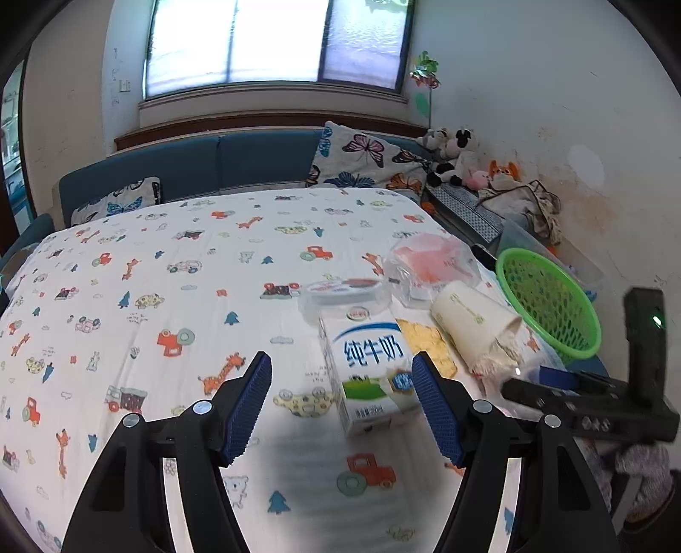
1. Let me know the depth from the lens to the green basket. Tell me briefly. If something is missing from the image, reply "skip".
Looks like 458 mm.
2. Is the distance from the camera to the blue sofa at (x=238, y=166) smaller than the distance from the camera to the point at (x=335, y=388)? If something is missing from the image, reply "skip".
No.
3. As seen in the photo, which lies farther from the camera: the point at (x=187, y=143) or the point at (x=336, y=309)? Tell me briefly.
The point at (x=187, y=143) is further.
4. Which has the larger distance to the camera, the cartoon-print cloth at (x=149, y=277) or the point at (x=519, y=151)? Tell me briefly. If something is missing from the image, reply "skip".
The more distant is the point at (x=519, y=151).
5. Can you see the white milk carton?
Yes.
